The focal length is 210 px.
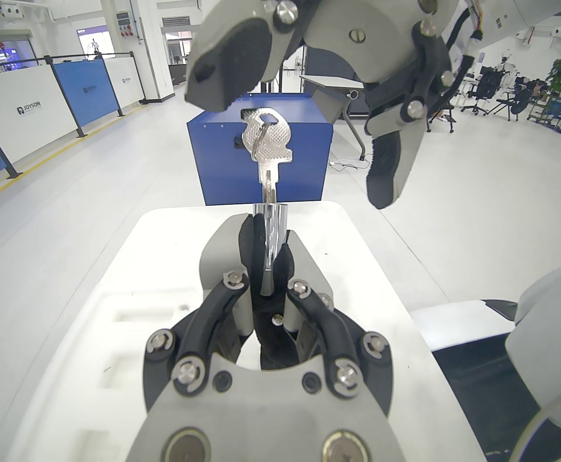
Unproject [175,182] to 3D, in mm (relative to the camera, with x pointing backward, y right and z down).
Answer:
(-2029, -903, -517)

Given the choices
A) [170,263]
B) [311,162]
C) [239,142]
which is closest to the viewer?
[170,263]

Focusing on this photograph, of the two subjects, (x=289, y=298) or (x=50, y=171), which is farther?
(x=50, y=171)

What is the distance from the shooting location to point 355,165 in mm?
2332

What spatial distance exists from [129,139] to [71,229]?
219.8 centimetres

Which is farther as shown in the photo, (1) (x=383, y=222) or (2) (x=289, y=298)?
(1) (x=383, y=222)

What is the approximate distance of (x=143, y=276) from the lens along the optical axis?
435 mm

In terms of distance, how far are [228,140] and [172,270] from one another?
15.25 inches

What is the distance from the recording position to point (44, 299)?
106.0cm

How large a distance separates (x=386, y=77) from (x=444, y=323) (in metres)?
0.771

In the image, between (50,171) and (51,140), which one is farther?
(51,140)

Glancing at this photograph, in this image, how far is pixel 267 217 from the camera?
11.0cm

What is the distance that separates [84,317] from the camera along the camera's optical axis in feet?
1.092

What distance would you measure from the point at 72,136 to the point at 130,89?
2184 millimetres

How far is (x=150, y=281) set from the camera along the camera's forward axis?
426 mm

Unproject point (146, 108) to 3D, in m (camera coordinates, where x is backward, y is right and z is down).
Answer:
(-4.807, -2.906, -3.010)

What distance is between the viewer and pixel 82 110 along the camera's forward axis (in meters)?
3.300

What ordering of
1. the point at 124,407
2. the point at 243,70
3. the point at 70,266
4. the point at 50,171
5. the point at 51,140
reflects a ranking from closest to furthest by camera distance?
the point at 243,70 < the point at 124,407 < the point at 70,266 < the point at 50,171 < the point at 51,140

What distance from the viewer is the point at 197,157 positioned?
24.78 inches

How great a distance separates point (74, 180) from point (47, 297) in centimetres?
164.9

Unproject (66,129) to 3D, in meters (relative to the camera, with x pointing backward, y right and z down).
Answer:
(-3.029, -3.149, -1.656)

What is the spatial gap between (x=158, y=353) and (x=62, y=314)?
143.4 cm

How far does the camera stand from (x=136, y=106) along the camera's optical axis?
195.22 inches
